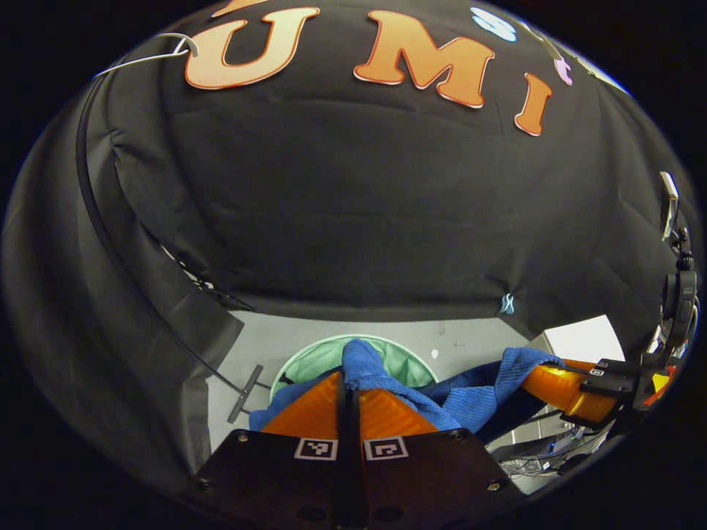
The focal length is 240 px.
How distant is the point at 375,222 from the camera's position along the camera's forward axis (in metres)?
0.648

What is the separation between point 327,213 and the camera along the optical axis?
0.625 m

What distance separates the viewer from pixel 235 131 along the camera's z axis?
429 millimetres

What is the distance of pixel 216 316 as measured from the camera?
78.5cm

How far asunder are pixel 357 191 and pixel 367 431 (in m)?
0.578

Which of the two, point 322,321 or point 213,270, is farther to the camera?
point 322,321

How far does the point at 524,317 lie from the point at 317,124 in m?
1.347

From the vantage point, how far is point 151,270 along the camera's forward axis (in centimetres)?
54.1

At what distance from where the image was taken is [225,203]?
1.908ft

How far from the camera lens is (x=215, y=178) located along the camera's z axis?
0.521 m

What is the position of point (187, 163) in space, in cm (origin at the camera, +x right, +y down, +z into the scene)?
(-45.7, -32.4, 47.1)

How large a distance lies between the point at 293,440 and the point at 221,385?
0.895m

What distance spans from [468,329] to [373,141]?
0.986 metres

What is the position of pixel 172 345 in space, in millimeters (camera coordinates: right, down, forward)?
(-661, 332, 622)

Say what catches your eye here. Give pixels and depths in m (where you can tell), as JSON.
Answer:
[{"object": "blue garment", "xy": [469, 397]}, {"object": "grey floor", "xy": [454, 336], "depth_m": 0.964}, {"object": "laundry hamper", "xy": [314, 357]}]

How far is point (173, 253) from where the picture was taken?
0.615m

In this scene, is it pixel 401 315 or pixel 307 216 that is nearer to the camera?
pixel 307 216

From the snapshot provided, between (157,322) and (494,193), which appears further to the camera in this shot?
(494,193)
